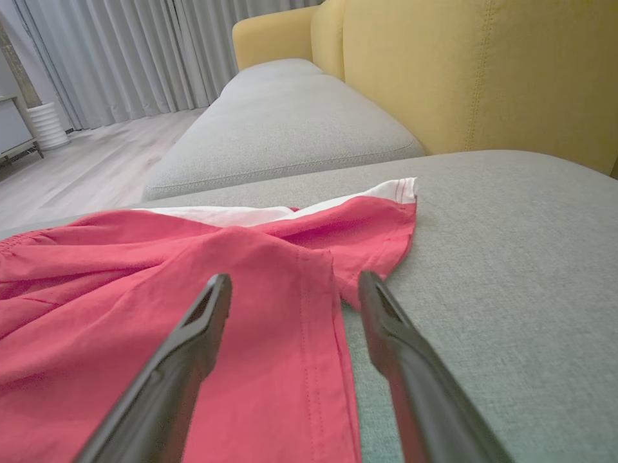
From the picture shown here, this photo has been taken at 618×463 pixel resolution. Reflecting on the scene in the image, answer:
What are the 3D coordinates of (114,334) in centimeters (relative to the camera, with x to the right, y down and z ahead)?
(-9.7, 5.2, 14.9)

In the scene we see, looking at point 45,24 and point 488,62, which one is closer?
point 488,62

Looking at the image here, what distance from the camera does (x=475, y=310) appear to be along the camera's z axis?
189 mm

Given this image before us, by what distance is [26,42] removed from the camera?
286.1 centimetres

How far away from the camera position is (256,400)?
0.144 meters

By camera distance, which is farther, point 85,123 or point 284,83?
point 85,123

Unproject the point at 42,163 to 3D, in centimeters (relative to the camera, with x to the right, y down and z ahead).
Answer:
(-206.1, -53.2, 234.4)

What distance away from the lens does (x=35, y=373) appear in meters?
0.145

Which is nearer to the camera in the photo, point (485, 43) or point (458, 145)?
point (485, 43)

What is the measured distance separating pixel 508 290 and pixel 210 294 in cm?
18.7

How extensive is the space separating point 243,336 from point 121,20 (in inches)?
153.61

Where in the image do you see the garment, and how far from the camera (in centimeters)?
(134, 302), 15.7 centimeters

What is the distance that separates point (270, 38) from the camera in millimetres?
2459

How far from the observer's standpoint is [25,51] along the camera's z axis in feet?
9.246

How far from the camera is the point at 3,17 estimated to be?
2626mm

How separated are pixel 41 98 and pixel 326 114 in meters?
3.502

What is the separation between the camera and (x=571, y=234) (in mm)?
246

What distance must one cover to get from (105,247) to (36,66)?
4009 millimetres
